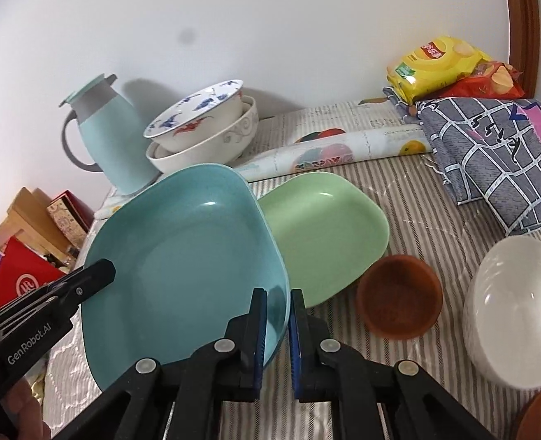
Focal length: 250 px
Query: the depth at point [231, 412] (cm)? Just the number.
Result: 17.8
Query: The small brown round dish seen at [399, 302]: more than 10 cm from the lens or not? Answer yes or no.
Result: Yes.
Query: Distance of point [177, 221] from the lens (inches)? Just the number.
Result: 7.0
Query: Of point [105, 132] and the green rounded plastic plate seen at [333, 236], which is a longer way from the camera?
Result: point [105, 132]
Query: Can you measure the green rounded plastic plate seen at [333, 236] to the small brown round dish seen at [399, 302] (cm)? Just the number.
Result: 10.1
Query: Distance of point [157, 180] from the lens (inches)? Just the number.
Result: 18.2
